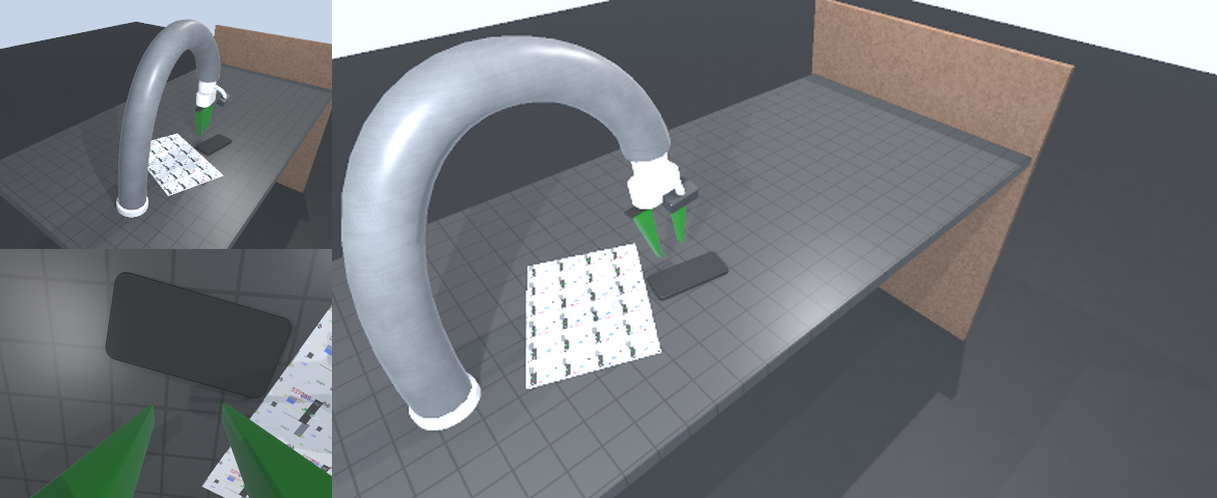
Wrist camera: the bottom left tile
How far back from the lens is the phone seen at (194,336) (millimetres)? 169 mm
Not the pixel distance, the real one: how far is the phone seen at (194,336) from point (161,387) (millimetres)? 57 mm
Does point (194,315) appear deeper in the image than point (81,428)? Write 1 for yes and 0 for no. 0
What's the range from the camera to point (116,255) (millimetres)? 173 mm
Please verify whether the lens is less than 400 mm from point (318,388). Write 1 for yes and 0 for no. 1
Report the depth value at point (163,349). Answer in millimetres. 175 mm
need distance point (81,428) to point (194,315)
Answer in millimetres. 159 mm
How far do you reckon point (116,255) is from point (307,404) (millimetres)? 207 mm
